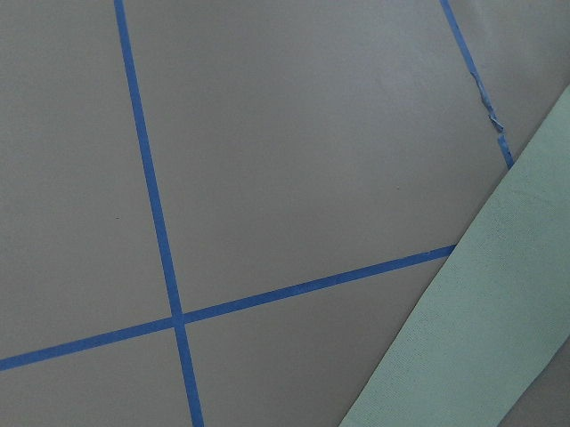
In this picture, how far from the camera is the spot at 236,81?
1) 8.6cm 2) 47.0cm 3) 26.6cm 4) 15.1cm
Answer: 2) 47.0cm
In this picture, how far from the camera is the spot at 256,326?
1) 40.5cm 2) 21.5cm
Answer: 1) 40.5cm
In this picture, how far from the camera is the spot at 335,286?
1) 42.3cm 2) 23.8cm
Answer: 1) 42.3cm
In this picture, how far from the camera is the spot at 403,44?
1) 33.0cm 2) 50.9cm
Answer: 2) 50.9cm
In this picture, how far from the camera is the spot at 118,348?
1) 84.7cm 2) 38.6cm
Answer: 2) 38.6cm
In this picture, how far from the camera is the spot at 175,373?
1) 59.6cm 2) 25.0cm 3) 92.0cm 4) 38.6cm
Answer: 4) 38.6cm
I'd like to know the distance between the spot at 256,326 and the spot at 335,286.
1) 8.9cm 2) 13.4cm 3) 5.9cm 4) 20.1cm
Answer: 1) 8.9cm
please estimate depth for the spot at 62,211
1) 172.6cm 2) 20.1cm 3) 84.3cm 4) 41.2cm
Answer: 4) 41.2cm
